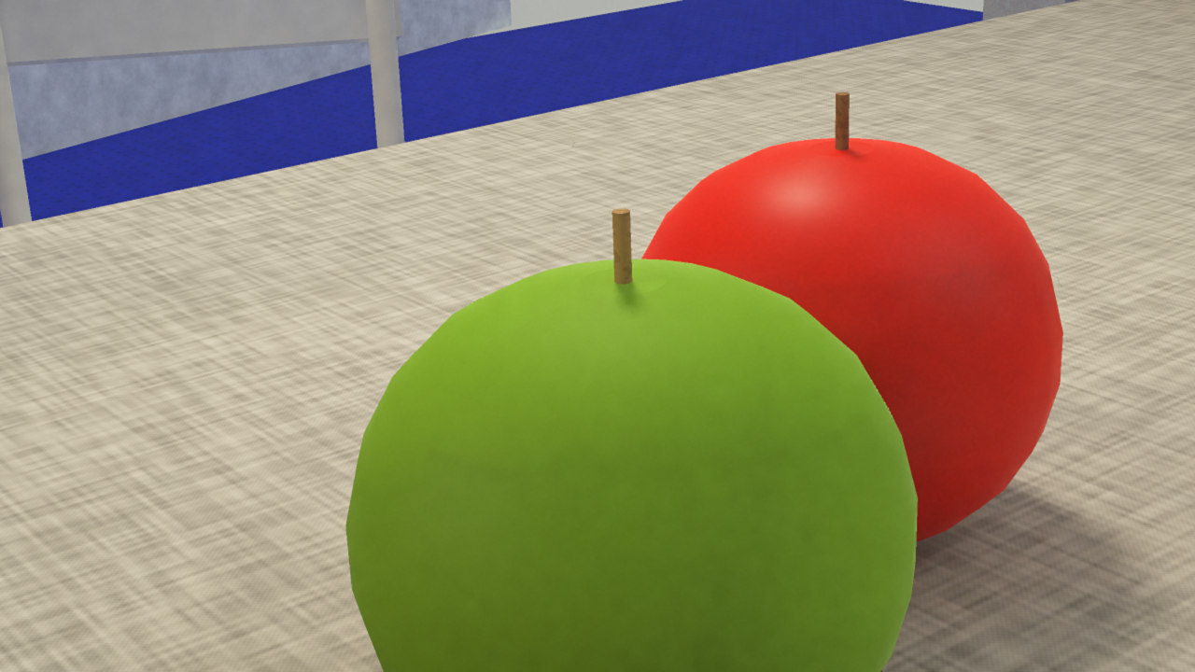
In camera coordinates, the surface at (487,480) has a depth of 8.7 inches.
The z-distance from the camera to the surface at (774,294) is 10.0 inches.
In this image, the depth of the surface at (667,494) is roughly 8.5 inches.
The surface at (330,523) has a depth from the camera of 13.9 inches.
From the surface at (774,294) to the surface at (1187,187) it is 13.7 inches.
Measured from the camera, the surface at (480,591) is 8.7 inches away.
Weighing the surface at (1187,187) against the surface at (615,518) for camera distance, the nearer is the surface at (615,518).
